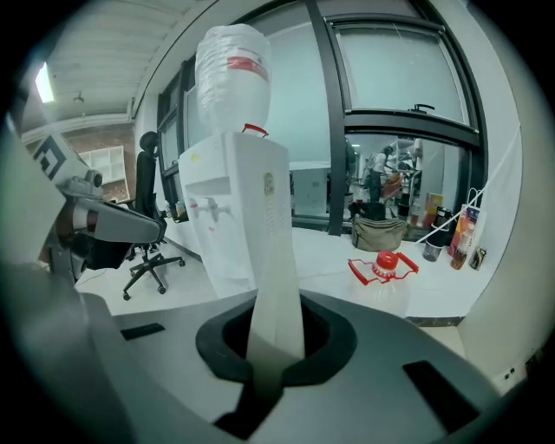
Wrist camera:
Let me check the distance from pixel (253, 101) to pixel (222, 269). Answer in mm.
Approximately 546 mm.
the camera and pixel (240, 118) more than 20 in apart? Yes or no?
No.
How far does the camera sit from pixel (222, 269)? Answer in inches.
Approximately 16.4 in.
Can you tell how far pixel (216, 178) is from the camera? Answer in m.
Approximately 0.287 m.
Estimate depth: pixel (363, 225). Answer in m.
Approximately 0.538 m.
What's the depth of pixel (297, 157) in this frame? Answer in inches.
Approximately 31.3 in.
